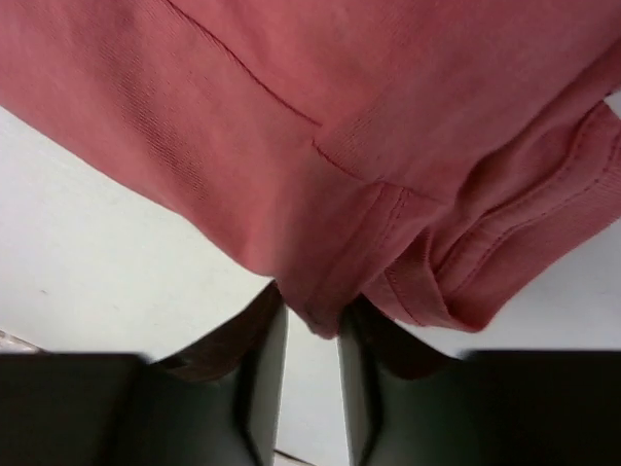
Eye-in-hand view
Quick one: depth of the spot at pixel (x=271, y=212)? 112 millimeters
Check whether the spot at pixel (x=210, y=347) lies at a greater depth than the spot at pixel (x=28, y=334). no
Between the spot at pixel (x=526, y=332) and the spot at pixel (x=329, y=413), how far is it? 155 millimeters
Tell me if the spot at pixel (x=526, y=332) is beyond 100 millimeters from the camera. yes
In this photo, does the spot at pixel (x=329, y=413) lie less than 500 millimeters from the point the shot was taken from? yes
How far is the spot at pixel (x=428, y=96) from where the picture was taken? 76 millimeters
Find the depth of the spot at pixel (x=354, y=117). 84 millimeters
